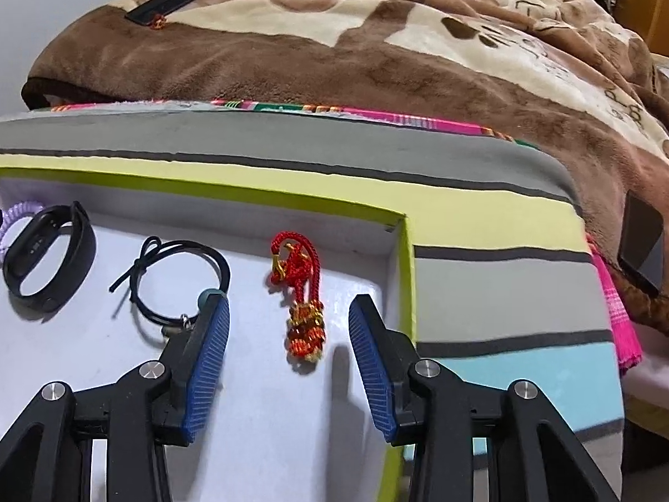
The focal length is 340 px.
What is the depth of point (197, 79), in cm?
41.5
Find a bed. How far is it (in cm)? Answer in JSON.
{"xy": [399, 29], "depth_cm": 51.9}
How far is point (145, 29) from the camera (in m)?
0.561
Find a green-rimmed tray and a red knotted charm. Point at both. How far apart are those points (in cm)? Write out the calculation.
Green-rimmed tray: pixel (406, 267), depth ≈ 12.4 cm
Red knotted charm: pixel (300, 289), depth ≈ 14.7 cm
Difference in the image plane ≈ 4.2 cm
Depth difference = 14.7 - 12.4 = 2.3 cm
Distance = √(difference in the image plane² + depth difference²) = √(4.2² + 2.3²) = 4.8 cm
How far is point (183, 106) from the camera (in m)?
0.252
